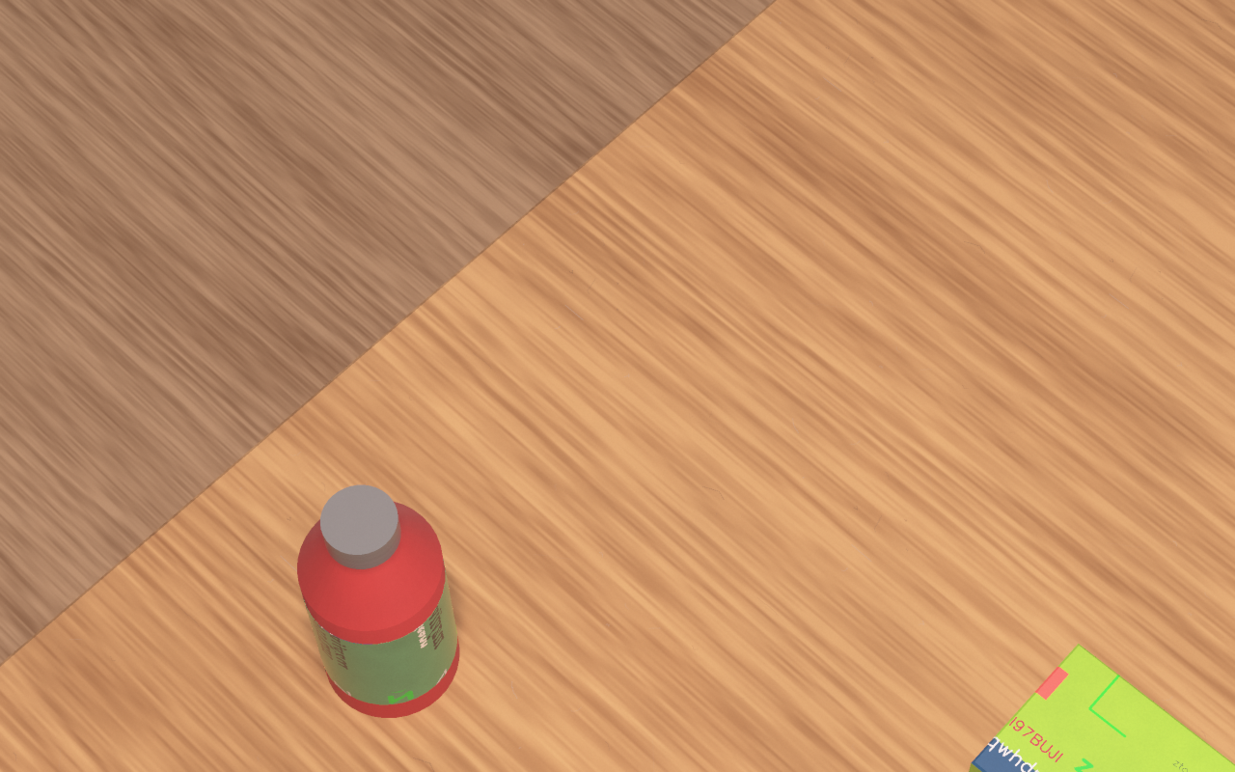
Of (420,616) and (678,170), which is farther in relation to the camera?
(678,170)

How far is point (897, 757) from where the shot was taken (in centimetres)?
109.3

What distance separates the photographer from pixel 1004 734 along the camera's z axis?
884mm

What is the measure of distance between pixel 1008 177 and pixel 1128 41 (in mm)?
101

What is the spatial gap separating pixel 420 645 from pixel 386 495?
7.7cm

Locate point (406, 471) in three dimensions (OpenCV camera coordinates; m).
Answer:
(-0.094, 0.038, 1.164)

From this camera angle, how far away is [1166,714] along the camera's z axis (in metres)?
0.886

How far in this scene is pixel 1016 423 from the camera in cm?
116.9

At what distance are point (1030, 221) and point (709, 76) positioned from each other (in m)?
0.171

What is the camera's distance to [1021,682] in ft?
3.637

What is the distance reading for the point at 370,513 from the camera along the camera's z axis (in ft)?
3.307

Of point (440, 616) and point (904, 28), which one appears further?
point (904, 28)

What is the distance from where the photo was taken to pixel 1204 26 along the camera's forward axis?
127.3cm

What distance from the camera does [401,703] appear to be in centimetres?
109.5

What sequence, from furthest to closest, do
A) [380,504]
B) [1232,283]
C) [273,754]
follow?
[1232,283] > [273,754] > [380,504]

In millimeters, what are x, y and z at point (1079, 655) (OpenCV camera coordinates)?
(158, 92, 898)

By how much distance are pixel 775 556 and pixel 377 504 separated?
20.9 cm

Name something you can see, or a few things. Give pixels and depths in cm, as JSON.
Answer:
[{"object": "bottle", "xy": [379, 603], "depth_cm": 102.2}]
